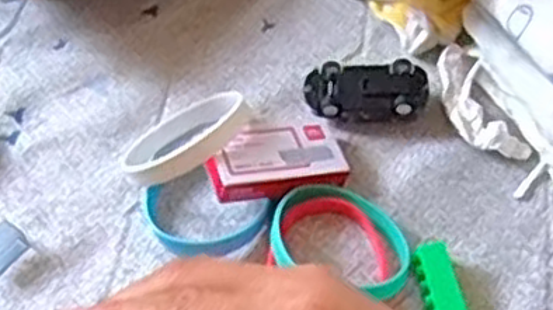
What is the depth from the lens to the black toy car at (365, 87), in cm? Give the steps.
Opposite edges: (302, 93), (429, 87)
Physical size parallel to the image plane ≈ 6.9 cm
Size in pixels = √((429 - 302)² + (93 - 87)²) = 127 px
Focal length ≈ 910 px
Depth = focal length × physical size / size in pixels = 910 × 6.9 / 127 = 49.4 cm
